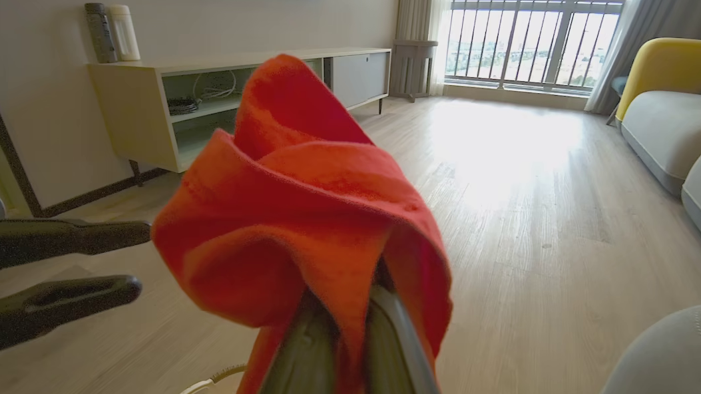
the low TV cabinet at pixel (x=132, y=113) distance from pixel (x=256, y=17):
1.0 meters
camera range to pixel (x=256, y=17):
1.8 meters
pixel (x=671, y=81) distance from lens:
2.0 meters
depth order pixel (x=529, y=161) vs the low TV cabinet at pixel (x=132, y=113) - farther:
pixel (x=529, y=161)
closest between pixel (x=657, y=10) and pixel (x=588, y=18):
pixel (x=657, y=10)
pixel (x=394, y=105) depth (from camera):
3.1 meters
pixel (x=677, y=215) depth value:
1.3 meters
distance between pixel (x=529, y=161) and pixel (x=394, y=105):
1.6 meters
